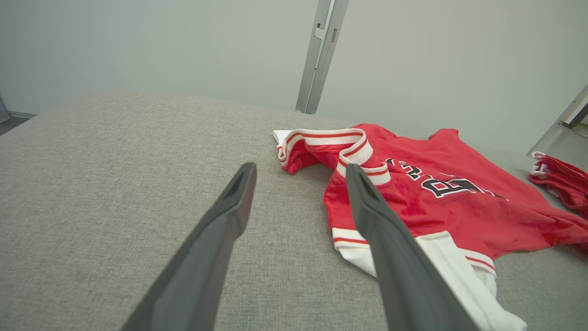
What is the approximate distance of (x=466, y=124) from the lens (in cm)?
80.7

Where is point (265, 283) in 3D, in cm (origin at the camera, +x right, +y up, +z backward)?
(-2.1, -9.5, -16.7)

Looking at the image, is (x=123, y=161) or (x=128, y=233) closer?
(x=128, y=233)

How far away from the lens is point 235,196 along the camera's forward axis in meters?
0.084

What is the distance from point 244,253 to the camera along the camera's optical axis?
18.1 centimetres

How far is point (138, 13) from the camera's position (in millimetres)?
576

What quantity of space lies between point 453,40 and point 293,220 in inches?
29.83

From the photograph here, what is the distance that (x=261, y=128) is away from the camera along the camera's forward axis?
0.339 metres

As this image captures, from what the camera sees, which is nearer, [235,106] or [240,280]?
[240,280]

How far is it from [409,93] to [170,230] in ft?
2.560

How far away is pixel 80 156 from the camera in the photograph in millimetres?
228

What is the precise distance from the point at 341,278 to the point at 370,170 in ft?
0.316

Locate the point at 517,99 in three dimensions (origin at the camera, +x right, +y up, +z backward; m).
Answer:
(0.792, 0.204, -0.757)

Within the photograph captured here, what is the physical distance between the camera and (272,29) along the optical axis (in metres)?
0.616

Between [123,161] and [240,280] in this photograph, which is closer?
[240,280]

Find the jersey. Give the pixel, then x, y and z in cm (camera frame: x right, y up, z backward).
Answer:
[413, 192], at (13.5, -3.9, -25.0)

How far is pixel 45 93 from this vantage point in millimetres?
677

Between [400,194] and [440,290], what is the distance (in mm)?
192
